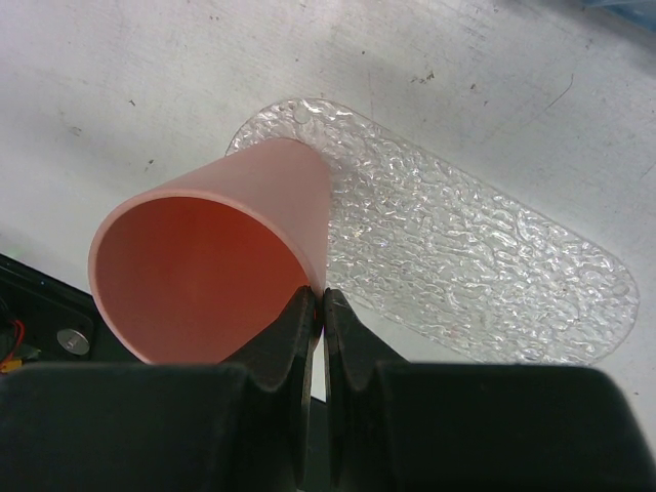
Ranking the spot at pixel (527, 263) and the spot at pixel (124, 406) by depth, the farther comes out as the spot at pixel (527, 263).
The distance of the spot at pixel (466, 278) from the spot at pixel (527, 263) is about 4 cm.
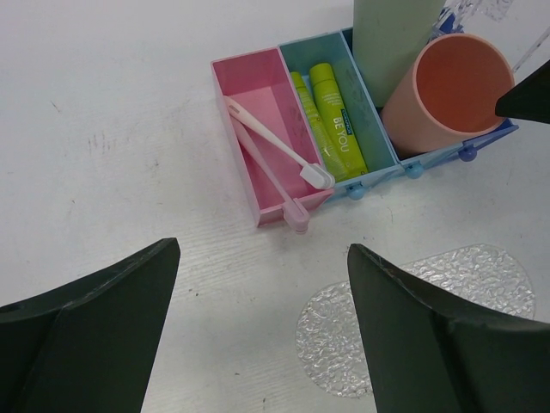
Ranking the spot at pixel (137, 162) and the spot at pixel (257, 25) by depth, the farther comes out as the spot at pixel (257, 25).
The distance of the spot at pixel (34, 215) from the spot at pixel (65, 20) is about 24 cm.
